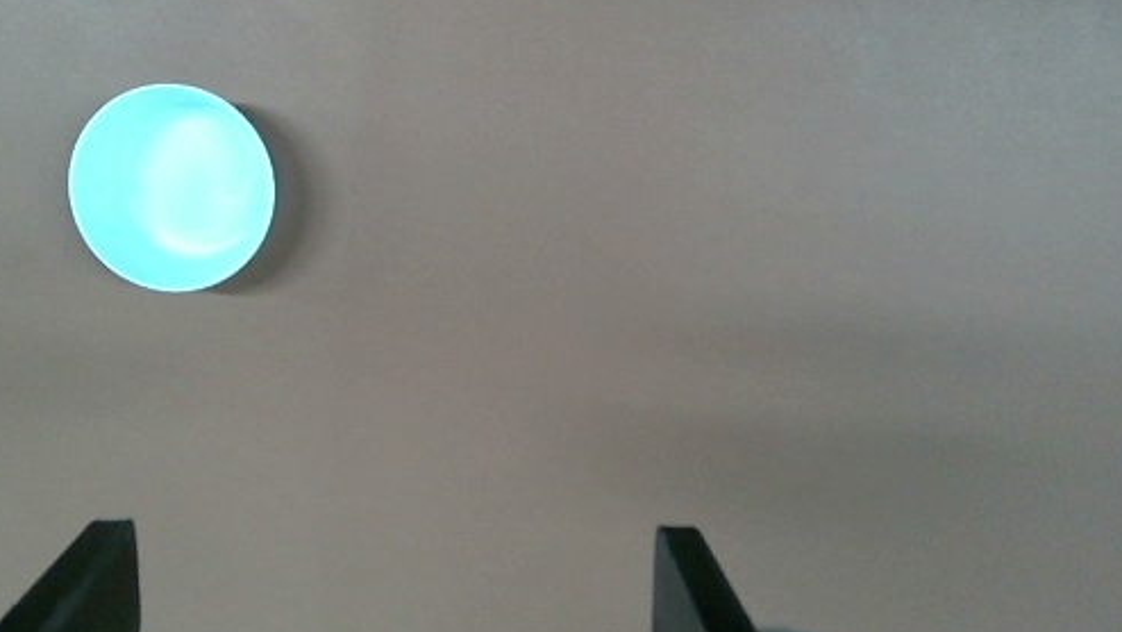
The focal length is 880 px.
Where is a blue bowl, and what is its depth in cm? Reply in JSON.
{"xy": [171, 176], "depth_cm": 53.7}
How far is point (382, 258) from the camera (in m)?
0.55
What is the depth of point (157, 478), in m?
0.57
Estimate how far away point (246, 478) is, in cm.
56.6
